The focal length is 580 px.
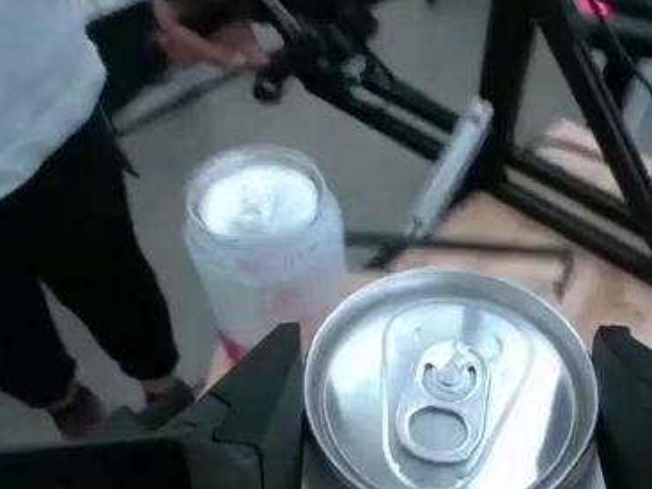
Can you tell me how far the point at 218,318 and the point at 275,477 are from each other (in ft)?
0.595

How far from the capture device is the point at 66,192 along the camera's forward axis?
0.815 metres

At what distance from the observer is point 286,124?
2139 millimetres

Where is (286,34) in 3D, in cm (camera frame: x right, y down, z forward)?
(-3.8, -21.0, 58.5)

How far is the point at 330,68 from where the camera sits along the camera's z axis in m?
0.699

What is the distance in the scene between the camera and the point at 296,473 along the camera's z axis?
0.084m

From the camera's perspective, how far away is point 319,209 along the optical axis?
229 millimetres

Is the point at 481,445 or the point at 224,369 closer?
the point at 481,445

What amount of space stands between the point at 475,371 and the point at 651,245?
1.593 ft

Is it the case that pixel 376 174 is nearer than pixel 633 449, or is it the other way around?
pixel 633 449

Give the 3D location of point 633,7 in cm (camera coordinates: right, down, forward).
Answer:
(41.8, -32.3, 73.4)

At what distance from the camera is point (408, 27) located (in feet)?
8.239

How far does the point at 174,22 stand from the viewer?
1.920 ft

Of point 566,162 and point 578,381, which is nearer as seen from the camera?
point 578,381

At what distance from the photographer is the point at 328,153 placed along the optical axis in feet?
6.588

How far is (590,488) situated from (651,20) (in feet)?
2.737

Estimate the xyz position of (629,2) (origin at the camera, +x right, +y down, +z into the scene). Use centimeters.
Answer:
(41.2, -32.9, 73.2)

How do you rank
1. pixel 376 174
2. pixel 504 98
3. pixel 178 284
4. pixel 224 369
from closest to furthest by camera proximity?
1. pixel 224 369
2. pixel 504 98
3. pixel 178 284
4. pixel 376 174

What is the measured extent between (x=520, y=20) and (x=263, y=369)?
0.474 metres

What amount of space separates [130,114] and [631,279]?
2.053 m

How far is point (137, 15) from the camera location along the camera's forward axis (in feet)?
6.588

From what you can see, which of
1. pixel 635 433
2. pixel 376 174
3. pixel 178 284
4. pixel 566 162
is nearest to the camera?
pixel 635 433

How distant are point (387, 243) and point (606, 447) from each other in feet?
1.539
